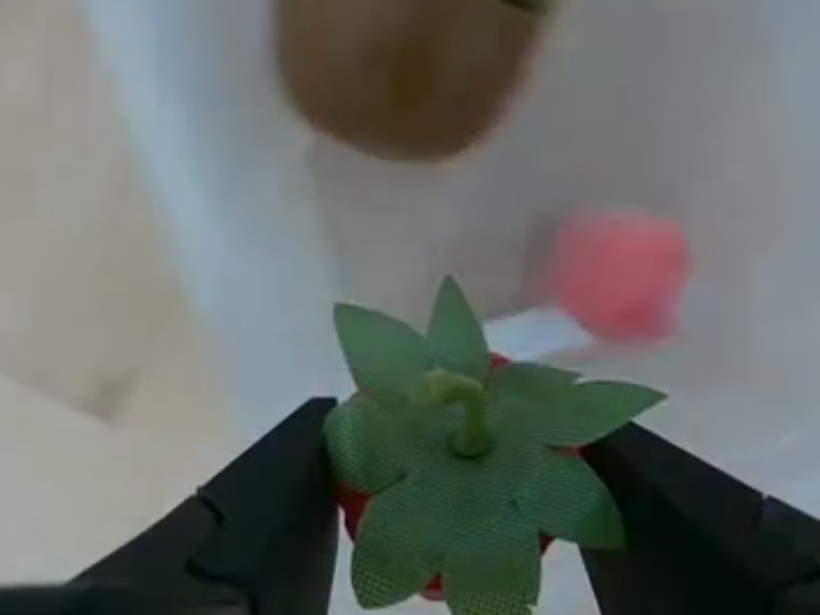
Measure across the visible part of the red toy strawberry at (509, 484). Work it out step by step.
Actual span ~ 3.6 cm
Opposite edges: (334, 412), (623, 532)
Span in the image = sqrt((623 - 334)**2 + (532 - 412)**2) = 313 px
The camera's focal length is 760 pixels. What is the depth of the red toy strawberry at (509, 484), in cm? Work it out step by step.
Depth = focal length * actual span / span in the image = 760 * 3.6 / 313 = 8.7 cm
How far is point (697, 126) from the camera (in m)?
0.176
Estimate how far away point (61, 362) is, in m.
0.171
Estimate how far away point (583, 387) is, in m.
0.095
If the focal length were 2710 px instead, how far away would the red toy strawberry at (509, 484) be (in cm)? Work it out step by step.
Depth = focal length * actual span / span in the image = 2710 * 3.6 / 313 = 31.2 cm
